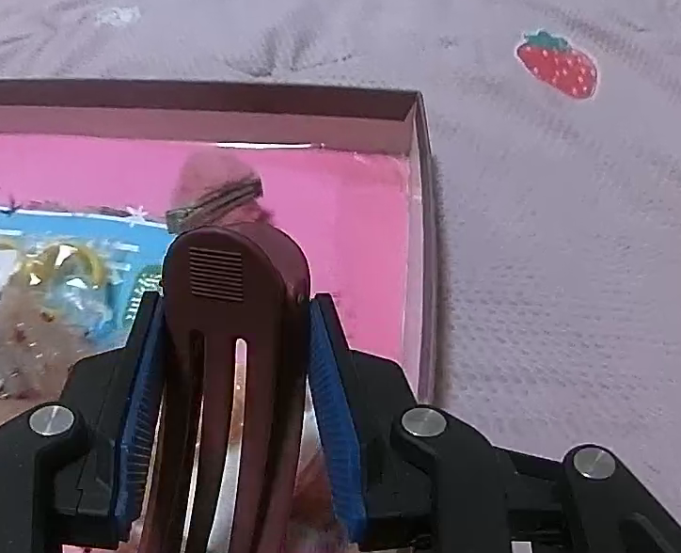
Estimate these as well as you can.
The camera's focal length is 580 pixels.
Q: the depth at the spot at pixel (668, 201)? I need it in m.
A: It's 0.265 meters away.
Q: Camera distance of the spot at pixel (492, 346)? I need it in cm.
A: I'd estimate 22.4 centimeters.
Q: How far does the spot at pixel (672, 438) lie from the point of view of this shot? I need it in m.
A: Maybe 0.193 meters.
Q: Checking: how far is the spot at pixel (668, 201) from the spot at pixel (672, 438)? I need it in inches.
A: Close to 5.0 inches.
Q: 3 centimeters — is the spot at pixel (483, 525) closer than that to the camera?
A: Nope.
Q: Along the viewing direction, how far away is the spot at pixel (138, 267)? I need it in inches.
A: 9.5 inches from the camera.
